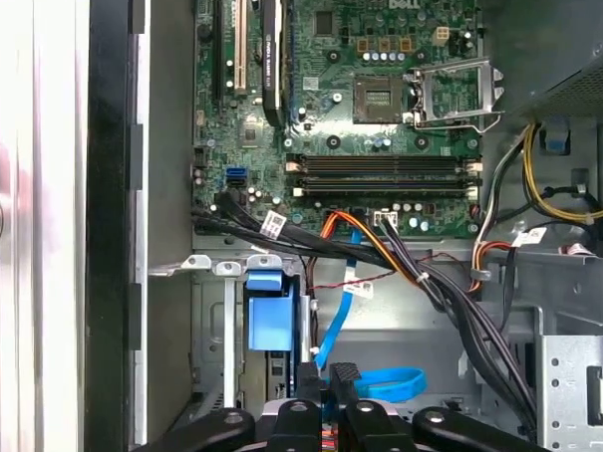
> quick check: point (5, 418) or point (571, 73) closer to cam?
point (571, 73)
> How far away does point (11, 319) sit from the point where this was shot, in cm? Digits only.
36.2
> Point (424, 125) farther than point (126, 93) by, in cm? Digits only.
15.5
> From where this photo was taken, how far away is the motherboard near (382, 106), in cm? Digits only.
34.2
